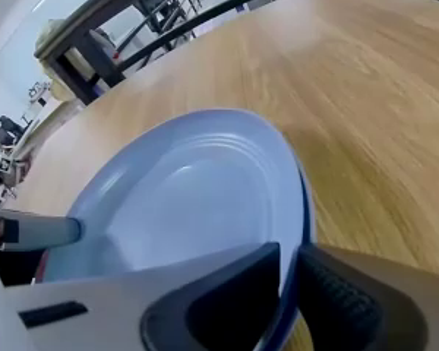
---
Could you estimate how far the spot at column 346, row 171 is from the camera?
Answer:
6.0 inches
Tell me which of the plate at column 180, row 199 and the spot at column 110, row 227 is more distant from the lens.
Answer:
the spot at column 110, row 227
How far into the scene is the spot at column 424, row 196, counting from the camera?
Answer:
4.3 inches
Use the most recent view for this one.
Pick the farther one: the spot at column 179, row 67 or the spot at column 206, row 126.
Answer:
the spot at column 179, row 67
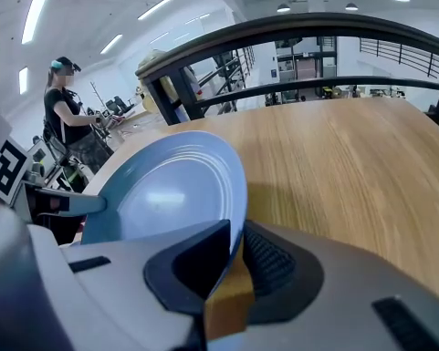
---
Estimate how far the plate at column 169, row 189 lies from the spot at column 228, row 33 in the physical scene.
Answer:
18.5 inches
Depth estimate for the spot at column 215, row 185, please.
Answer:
6.3 inches
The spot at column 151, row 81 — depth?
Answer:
19.4 inches
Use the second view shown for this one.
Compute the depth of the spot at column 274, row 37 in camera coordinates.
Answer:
10.6 inches
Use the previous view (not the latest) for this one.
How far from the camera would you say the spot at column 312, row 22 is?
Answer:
12.3 inches
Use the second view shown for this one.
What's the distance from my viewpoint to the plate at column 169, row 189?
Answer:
7.6 inches
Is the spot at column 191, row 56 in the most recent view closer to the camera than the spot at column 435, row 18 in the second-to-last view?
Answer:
no
